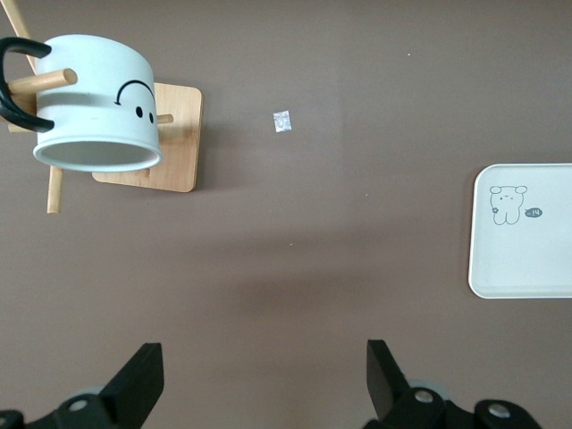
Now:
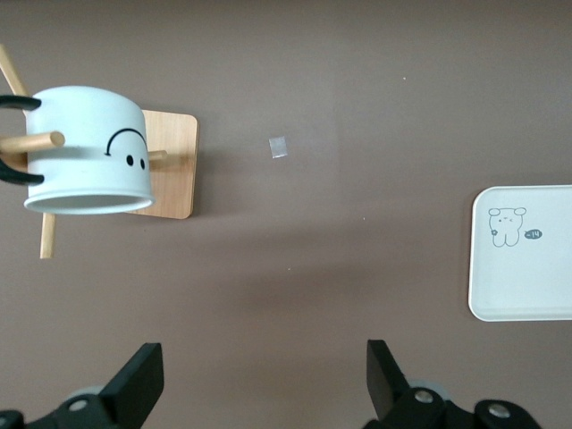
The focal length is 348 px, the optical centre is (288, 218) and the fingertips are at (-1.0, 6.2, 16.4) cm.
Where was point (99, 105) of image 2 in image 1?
[110, 54]
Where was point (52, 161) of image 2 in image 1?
[62, 107]
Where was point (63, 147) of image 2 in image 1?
[74, 91]
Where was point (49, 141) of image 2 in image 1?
[62, 78]
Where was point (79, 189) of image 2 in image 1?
[90, 135]
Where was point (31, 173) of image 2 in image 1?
[41, 118]
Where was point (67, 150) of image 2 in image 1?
[77, 96]
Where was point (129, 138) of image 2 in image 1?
[139, 90]
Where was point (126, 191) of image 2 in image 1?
[135, 141]
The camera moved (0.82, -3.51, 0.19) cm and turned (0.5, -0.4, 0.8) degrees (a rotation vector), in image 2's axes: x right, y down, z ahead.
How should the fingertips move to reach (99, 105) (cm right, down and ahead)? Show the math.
In image 1: (110, 54)
Lens distortion: small
Without the rotation = (110, 54) rotated by (-0.5, 0.4, -0.8) degrees = (112, 61)
Disparity in y = 61 - 105 = -44 px
Pixels from centre = 61 - 218 = -157 px
Depth = (focal length * move down - pixels from centre * move ahead) / disparity = (348 * (-3.51) - (-157) * 0.19) / (-44) = (-1221.48 - (-29.83)) / (-44) = -1191.65 / (-44) = 27.1 cm
Right of the camera ≈ -15.0 cm
Down from the camera ≈ -8.9 cm
From the fingertips = (right, down, depth) - fingertips = (-15.0, -8.9, 27.1) - (-1.0, 6.2, 16.4) = (-14.0, -15.1, 10.7) cm
Between the fingers? no
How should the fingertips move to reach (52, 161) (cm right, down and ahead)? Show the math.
In image 1: (62, 107)
Lens distortion: small
Without the rotation = (62, 107) rotated by (-0.5, 0.4, -0.8) degrees = (65, 114)
Disparity in y = 114 - 161 = -47 px
Pixels from centre = 114 - 218 = -104 px
Depth = (focal length * move down - pixels from centre * move ahead) / disparity = (348 * (-3.51) - (-104) * 0.19) / (-47) = (-1221.48 - (-19.76)) / (-47) = -1201.72 / (-47) = 25.6 cm
Right of the camera ≈ -17.7 cm
Down from the camera ≈ -4.2 cm
From the fingertips = (right, down, depth) - fingertips = (-17.7, -4.2, 25.6) - (-1.0, 6.2, 16.4) = (-16.7, -10.4, 9.2) cm
Between the fingers? no
